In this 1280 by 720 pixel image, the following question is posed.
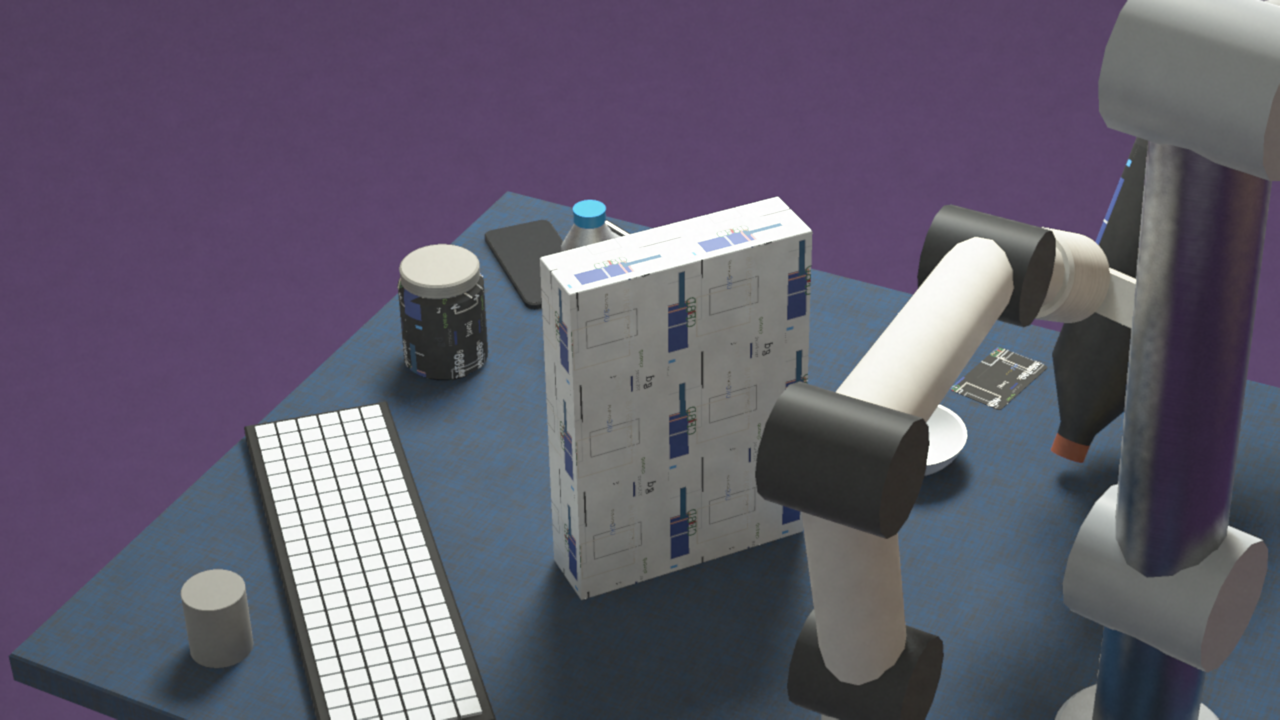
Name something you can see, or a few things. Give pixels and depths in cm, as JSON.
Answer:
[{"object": "jar", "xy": [442, 312], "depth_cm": 212.3}, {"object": "cylinder", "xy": [217, 618], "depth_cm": 182.7}]

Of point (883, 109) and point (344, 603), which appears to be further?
point (883, 109)

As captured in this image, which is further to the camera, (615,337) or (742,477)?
(742,477)

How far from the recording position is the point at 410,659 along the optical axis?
1839 mm

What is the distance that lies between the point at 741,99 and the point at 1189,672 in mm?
2782

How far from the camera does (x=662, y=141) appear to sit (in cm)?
421.1

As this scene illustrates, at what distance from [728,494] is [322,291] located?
2.002 meters

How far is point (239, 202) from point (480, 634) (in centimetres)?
230.1

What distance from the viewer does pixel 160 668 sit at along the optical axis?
185.7 cm

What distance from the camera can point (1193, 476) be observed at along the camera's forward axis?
1.536 meters

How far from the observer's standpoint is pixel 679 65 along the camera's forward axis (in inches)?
175.12

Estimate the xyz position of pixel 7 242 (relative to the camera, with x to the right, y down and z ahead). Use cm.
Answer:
(-106.5, -19.8, 396.4)

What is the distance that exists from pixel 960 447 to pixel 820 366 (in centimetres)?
20.3

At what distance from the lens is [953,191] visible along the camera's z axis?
4052 mm

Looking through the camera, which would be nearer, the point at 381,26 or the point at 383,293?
the point at 383,293

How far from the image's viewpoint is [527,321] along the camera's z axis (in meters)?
2.252

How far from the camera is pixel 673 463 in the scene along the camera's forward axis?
6.166 feet

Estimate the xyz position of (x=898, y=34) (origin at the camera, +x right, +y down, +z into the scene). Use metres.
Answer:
(0.499, -0.628, 4.538)
